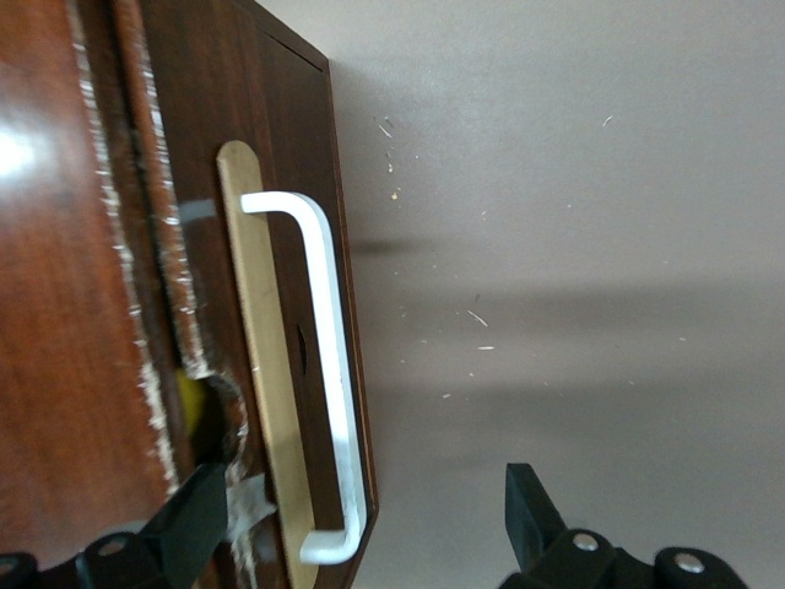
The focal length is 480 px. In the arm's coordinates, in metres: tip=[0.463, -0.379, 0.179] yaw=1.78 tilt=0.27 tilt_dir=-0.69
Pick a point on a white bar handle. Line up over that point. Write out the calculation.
White bar handle: pixel (329, 369)
Spot straight below the gripper: (436, 321)
Offset right in the image ≈ -0.022 m
Offset up in the image ≈ 0.026 m, ignoring height (the point only appears below the landing spot because of the viewpoint)
Image right, in the arm's axes = (cos(yaw), sin(yaw)) = (cos(1.78), sin(1.78)) = (-0.208, 0.978)
Image up, in the arm's axes = (-sin(yaw), cos(yaw)) = (-0.978, -0.208)
Move = offset right · image right + offset up · image up = -0.022 · (-0.208, 0.978) + 0.026 · (-0.978, -0.208) = (-0.021, -0.027) m
Target = tip + move = (0.463, -0.379) + (-0.021, -0.027) = (0.442, -0.406) m
Length of the move = √((-0.021)² + (-0.027)²) = 0.034 m
Lined up already (within 0.02 m)? 0.034 ≥ 0.02, so no
